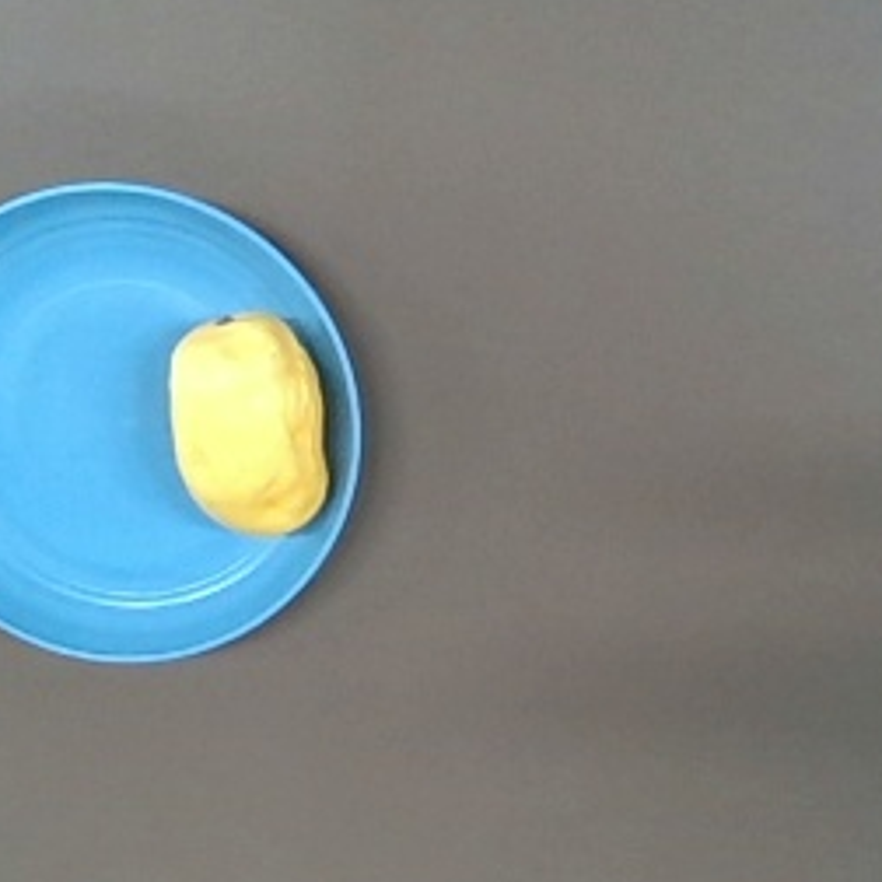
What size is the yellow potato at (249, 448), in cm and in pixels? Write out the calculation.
Physical size ≈ 8.6 cm
Opposite edges: (241, 317), (255, 533)
Apparent size = sqrt((255 - 241)^2 + (533 - 317)^2) = 216 px
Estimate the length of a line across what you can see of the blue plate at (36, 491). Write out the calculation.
Physical size ≈ 19.6 cm
Opposite edges: (117, 187), (117, 659)
Apparent size = 659 - 187 = 472 px
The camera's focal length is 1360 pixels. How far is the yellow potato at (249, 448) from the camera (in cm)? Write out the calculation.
Distance = focal length * physical size / apparent size = 1360 * 8.6 / 216 = 54.1 cm
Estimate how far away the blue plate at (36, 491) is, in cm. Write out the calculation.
Distance = focal length * physical size / apparent size = 1360 * 19.6 / 472 = 56.5 cm
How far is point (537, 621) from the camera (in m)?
0.581
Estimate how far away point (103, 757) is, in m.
0.602
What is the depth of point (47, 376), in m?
0.561
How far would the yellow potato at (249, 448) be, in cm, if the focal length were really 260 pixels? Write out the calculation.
Distance = focal length * physical size / apparent size = 260 * 8.6 / 216 = 10.4 cm
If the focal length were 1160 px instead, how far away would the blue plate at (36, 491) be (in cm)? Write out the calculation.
Distance = focal length * physical size / apparent size = 1160 * 19.6 / 472 = 48.2 cm
